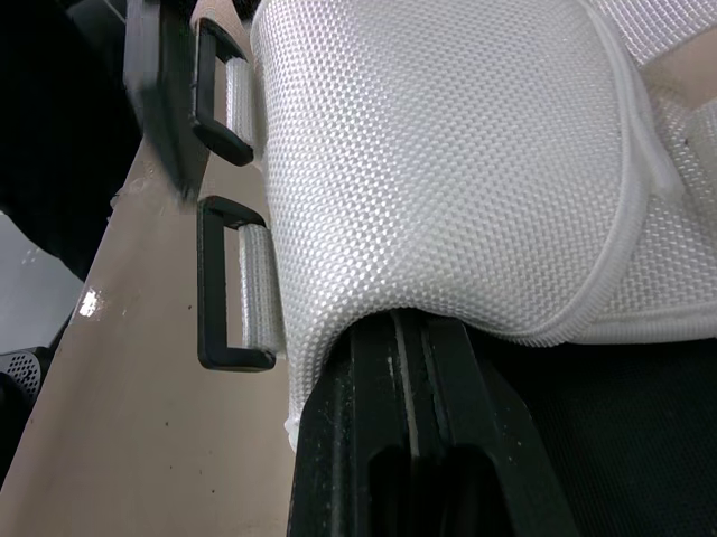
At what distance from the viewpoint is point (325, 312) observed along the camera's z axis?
70 mm

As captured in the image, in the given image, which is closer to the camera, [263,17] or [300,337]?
[300,337]

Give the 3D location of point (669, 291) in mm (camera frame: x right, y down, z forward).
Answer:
(63, 6, 88)

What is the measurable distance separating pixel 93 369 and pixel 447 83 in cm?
15.7

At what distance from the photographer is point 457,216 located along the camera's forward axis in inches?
2.88

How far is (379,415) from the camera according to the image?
2.25 inches

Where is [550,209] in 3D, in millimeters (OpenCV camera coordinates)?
(35, -10, 80)

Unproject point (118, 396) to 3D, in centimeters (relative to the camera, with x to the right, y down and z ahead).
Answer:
(-8.4, 4.7, 15.4)

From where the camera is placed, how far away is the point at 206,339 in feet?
0.315

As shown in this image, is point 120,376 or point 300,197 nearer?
point 300,197

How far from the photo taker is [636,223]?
0.288ft

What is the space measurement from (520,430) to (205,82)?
4.38 inches

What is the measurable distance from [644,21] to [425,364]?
0.123m

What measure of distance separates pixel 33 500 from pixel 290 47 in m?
0.162

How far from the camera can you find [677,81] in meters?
0.113

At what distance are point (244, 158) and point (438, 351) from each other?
7.8 centimetres

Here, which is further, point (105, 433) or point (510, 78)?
point (105, 433)

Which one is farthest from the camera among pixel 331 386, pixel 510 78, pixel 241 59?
pixel 241 59

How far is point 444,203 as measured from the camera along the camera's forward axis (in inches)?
2.90

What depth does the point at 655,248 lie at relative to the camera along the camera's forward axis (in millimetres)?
89

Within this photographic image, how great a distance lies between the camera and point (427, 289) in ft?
0.230

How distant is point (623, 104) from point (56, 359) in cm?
20.3

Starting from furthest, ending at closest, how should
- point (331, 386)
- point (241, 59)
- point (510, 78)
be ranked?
1. point (241, 59)
2. point (510, 78)
3. point (331, 386)
